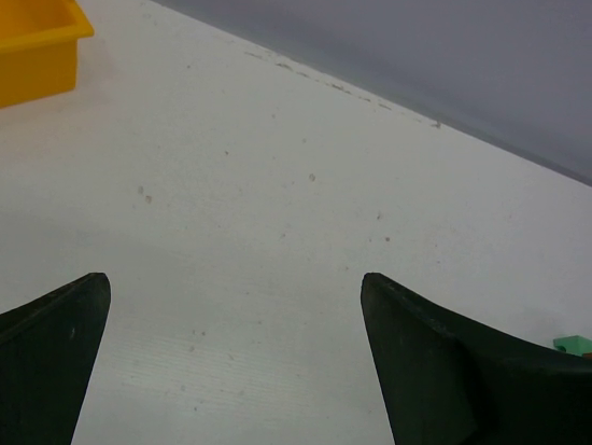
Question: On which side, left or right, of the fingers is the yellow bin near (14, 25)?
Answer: Hmm, left.

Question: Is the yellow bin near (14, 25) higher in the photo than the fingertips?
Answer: Yes.

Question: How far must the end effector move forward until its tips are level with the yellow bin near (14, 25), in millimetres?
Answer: Approx. 332 mm.

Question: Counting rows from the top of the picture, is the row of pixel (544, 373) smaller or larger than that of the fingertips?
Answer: The row number is larger for pixel (544, 373).

